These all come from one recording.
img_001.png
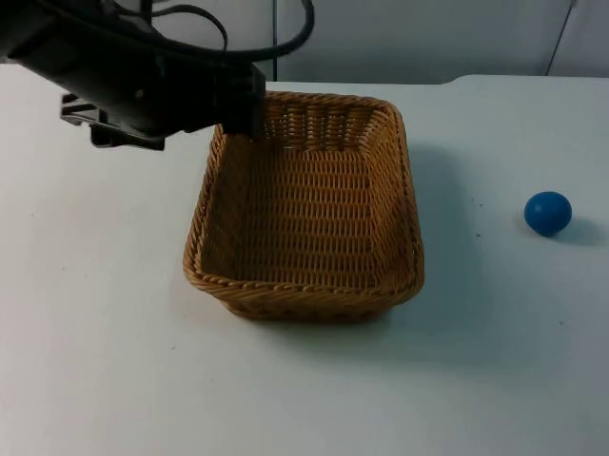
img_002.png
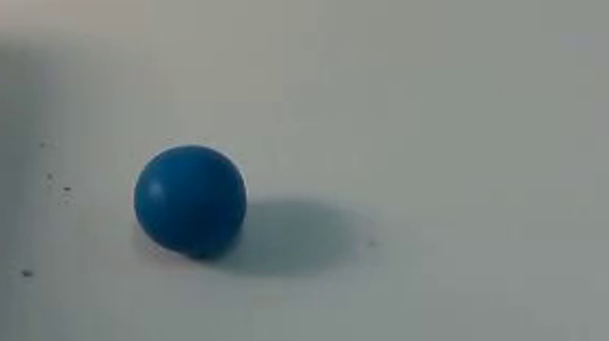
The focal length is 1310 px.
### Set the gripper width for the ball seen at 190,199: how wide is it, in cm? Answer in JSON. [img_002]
{"result_cm": 4.3}

